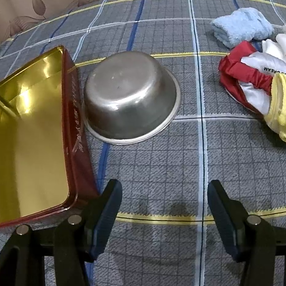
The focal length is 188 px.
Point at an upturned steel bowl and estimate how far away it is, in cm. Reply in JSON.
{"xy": [130, 99], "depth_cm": 18.0}
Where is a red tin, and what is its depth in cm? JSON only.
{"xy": [20, 141], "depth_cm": 21.8}
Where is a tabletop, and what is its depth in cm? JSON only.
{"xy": [167, 166], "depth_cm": 18.3}
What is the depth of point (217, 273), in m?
0.13
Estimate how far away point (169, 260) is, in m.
0.14
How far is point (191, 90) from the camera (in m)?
0.23
